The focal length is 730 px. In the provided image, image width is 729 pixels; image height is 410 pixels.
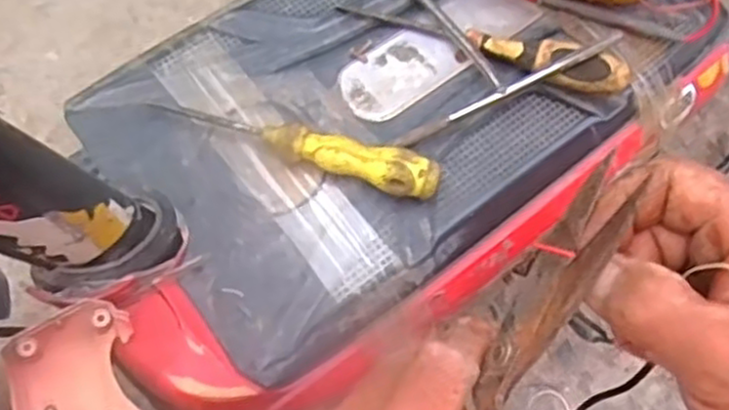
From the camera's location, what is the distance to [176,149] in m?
0.51

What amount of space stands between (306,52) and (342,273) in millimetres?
171

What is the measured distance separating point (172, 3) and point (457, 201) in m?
0.67

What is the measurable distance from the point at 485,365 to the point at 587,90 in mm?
296

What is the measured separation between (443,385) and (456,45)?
1.072 feet

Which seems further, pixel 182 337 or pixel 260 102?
pixel 260 102

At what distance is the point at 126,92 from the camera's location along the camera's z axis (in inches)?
20.58

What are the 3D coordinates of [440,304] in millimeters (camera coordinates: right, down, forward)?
(52, 67, 495)

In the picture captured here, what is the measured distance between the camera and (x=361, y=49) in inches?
21.10

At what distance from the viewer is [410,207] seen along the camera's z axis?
491 mm

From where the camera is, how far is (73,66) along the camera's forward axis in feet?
3.17

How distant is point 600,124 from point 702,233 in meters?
0.29

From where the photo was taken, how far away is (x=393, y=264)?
0.48 metres

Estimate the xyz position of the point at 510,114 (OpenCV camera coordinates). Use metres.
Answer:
(0.105, -0.065, 0.523)

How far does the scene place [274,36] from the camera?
1.774 feet

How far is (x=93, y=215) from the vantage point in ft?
1.33

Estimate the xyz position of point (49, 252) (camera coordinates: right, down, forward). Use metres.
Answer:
(-0.171, 0.026, 0.403)

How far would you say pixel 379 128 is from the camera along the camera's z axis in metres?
0.51

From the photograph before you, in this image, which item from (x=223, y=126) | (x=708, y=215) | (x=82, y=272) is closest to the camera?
(x=708, y=215)

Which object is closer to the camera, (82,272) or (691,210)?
(691,210)

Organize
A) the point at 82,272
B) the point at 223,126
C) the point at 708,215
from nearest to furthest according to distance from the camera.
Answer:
1. the point at 708,215
2. the point at 82,272
3. the point at 223,126
